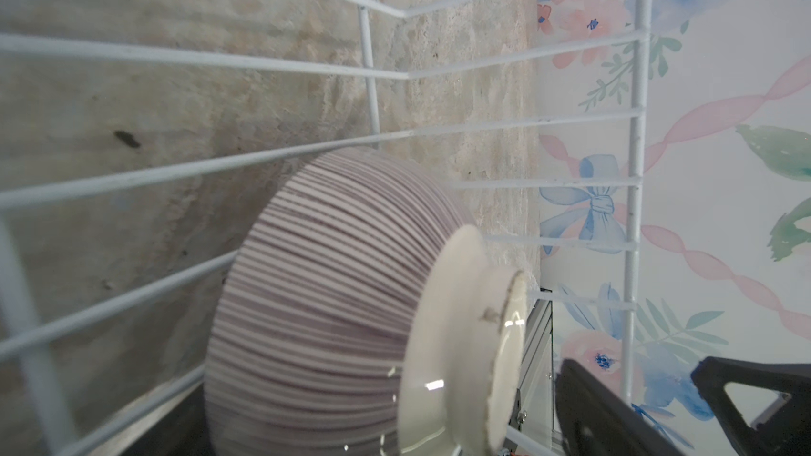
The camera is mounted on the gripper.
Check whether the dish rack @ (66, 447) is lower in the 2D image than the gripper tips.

yes

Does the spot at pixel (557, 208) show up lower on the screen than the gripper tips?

no

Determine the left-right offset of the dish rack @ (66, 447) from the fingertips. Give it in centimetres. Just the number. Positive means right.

-8.6

